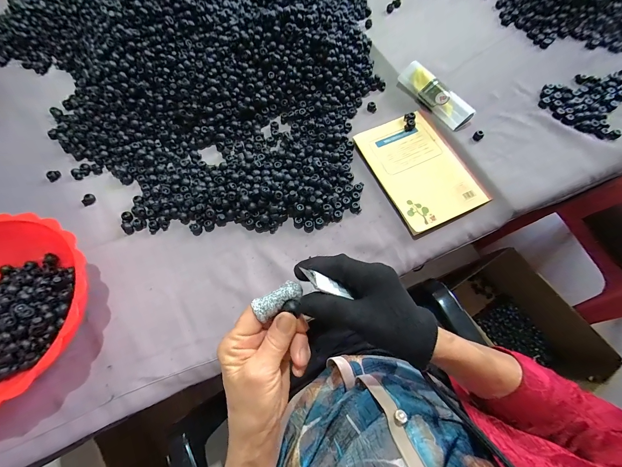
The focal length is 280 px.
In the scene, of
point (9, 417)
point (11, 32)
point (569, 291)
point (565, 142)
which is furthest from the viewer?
point (569, 291)

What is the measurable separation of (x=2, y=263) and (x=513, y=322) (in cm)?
117.9

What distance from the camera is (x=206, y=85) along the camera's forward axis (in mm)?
491

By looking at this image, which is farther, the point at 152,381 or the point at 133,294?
the point at 133,294

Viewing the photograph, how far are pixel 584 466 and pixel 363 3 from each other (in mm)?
822

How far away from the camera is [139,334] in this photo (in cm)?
38.0

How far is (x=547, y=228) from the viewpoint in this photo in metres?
0.868

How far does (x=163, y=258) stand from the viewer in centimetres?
42.9

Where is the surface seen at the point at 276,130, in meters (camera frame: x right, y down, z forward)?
(-0.064, -0.190, 0.512)

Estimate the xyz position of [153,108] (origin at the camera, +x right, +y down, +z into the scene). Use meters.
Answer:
(-0.288, -0.228, 0.504)

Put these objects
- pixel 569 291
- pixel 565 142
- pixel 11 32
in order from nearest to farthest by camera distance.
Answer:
1. pixel 565 142
2. pixel 11 32
3. pixel 569 291

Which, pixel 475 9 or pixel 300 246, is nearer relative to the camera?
pixel 300 246

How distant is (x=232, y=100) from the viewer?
49.9 centimetres

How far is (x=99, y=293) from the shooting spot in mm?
403

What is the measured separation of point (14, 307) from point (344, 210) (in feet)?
1.533

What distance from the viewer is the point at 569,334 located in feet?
2.423

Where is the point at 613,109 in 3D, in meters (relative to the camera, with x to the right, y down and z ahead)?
(0.540, -0.222, 0.492)

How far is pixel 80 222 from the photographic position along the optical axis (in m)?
0.448

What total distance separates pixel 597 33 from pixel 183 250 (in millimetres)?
917

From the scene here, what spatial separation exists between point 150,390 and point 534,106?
0.771 metres

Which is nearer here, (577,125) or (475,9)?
(577,125)

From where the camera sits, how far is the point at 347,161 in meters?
0.480

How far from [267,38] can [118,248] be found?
1.464 ft
